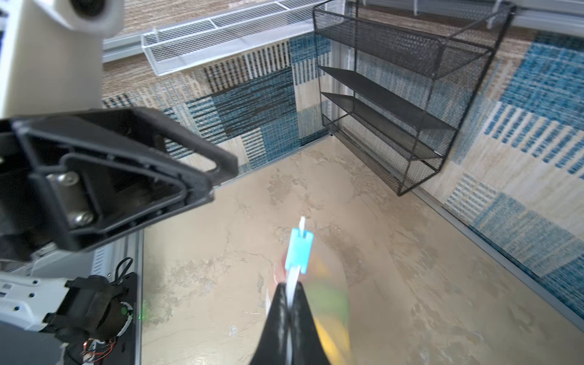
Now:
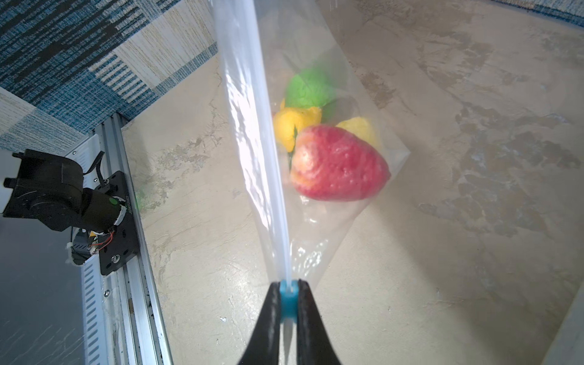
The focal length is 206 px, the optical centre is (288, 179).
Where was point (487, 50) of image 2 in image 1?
[436, 255]
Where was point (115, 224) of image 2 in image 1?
[118, 334]
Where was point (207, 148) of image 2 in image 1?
[216, 273]
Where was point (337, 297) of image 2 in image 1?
out of view
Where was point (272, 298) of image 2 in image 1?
on the gripper
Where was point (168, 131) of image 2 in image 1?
[186, 243]
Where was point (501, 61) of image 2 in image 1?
[444, 269]
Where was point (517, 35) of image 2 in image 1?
[455, 249]
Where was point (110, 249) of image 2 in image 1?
[106, 362]
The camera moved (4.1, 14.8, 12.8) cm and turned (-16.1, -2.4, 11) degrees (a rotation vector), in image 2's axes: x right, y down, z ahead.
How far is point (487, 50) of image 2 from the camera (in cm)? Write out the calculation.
In image 1: (436, 255)
Lens distortion: small, but non-square pixels can throw off triangulation
Depth ≈ 31.5 cm
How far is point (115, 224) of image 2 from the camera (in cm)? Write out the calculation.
In image 1: (118, 334)
Lens distortion: small, but non-square pixels can throw off triangulation
Depth ≈ 37.3 cm
